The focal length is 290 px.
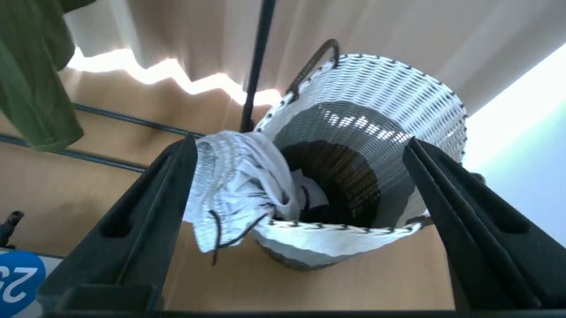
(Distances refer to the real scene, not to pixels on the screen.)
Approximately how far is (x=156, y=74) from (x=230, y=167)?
0.704 metres

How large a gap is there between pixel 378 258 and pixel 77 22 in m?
1.136

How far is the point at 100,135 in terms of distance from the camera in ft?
2.561

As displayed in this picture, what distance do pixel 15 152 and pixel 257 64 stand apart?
67.5 centimetres

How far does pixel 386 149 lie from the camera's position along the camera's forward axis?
0.743 m

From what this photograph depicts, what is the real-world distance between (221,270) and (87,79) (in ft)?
2.226

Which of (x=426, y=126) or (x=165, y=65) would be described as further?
(x=165, y=65)

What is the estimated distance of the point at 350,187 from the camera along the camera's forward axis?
2.873ft

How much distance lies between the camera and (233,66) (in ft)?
3.136

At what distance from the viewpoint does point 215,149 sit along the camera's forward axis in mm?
361

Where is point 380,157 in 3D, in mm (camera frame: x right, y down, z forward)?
(261, -7, 765)

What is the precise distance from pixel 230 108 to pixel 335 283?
0.618m

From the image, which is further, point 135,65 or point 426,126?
point 135,65

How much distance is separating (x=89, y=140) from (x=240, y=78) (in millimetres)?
502

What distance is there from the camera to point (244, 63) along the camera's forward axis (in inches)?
37.58

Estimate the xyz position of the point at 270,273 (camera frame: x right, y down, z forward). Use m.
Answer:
(-0.033, 0.298, 0.754)

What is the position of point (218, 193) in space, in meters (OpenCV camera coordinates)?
(-0.082, 0.042, 0.368)

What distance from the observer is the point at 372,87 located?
65.6 centimetres

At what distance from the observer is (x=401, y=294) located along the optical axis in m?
0.813

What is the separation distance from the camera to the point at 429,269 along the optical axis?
862 millimetres
